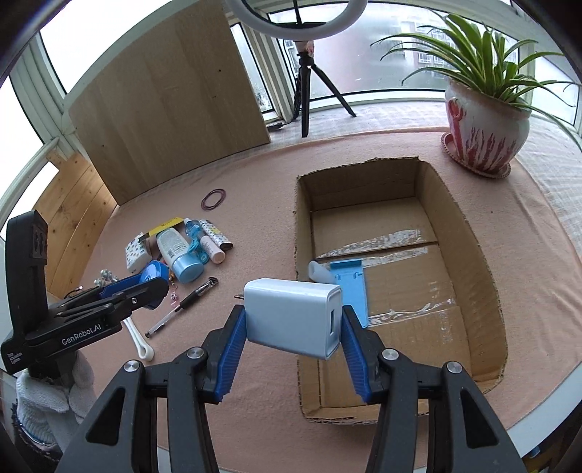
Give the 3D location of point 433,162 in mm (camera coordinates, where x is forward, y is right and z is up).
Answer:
(302, 240, 152)

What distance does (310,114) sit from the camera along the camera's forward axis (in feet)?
1.673

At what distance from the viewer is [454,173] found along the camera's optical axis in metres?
0.279

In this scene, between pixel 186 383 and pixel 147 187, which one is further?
pixel 147 187

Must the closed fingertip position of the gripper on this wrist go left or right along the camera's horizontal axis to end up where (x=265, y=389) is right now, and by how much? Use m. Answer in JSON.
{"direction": "left", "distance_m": 0.028}

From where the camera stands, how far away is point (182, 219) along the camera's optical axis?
1.274 ft

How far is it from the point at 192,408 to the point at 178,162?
1.917 ft

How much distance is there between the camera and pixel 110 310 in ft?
0.321

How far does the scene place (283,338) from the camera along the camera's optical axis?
10.1 centimetres

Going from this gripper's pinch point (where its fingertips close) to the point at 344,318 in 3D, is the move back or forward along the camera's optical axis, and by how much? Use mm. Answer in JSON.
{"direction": "back", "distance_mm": 27}

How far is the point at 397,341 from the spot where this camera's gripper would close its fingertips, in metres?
0.121

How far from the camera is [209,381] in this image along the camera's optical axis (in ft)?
0.213

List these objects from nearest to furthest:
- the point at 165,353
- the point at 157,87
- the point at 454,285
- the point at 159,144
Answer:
the point at 454,285 < the point at 165,353 < the point at 157,87 < the point at 159,144

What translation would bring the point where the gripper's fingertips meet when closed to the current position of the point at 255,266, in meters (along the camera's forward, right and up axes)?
(0.157, -0.047, 0.019)

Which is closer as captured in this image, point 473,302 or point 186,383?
point 186,383

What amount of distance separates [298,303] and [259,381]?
15.9 cm

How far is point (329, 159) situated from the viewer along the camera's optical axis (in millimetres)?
368

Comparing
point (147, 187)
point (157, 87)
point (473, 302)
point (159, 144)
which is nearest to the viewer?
point (473, 302)

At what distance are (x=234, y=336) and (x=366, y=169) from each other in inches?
9.44

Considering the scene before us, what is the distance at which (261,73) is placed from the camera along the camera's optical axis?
424mm

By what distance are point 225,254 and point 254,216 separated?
73 millimetres

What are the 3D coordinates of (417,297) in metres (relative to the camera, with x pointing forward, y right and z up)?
(0.203, 0.130, -0.046)

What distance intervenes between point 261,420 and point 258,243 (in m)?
0.222

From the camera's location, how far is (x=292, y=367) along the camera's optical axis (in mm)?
205

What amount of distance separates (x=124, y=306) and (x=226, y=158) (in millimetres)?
454

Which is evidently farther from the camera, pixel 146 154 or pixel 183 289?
pixel 146 154

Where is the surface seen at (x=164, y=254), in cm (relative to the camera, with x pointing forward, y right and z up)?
(31.3, -20.1, -0.2)
